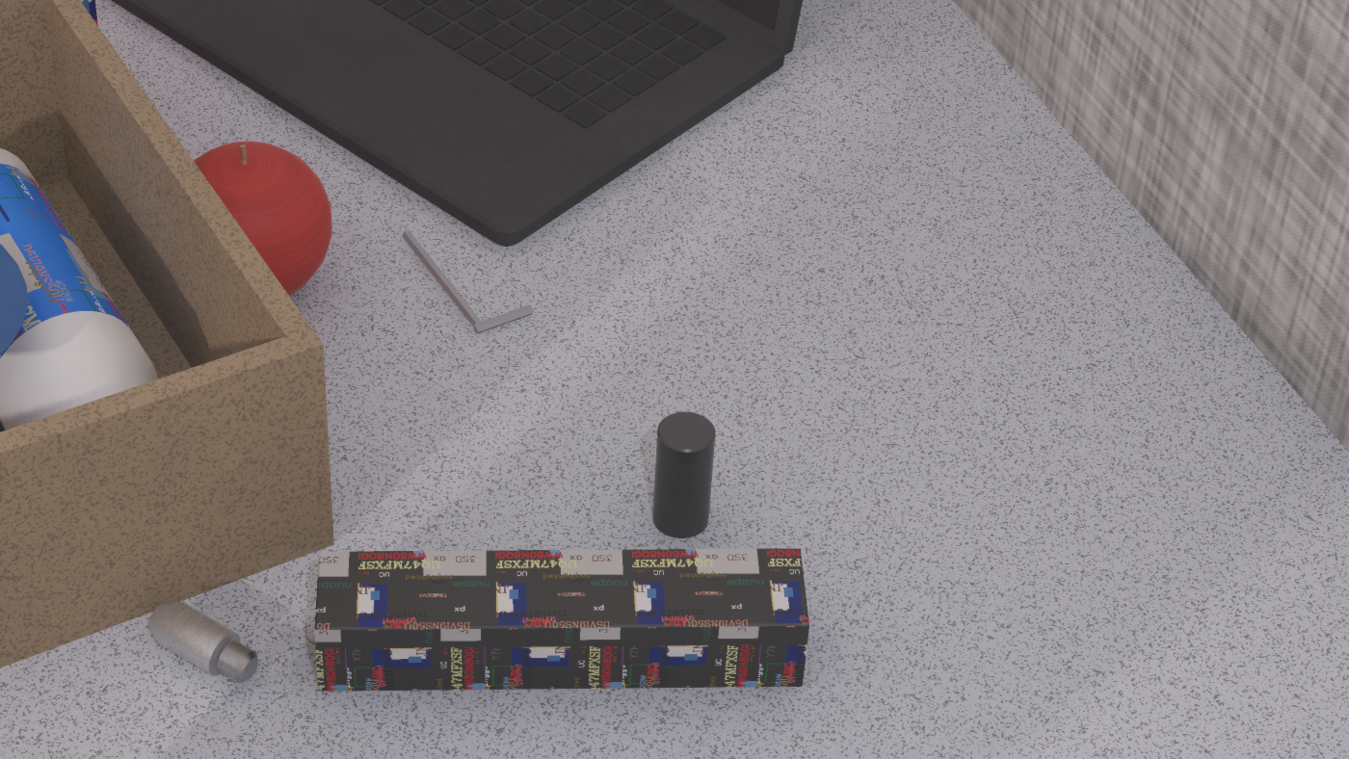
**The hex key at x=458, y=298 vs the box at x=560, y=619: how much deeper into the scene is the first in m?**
0.20 meters

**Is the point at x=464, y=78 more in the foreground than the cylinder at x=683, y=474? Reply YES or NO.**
NO

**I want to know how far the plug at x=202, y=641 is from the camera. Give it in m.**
1.18 meters

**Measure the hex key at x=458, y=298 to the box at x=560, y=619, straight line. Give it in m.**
0.25 meters

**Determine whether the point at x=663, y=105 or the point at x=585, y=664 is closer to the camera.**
the point at x=585, y=664

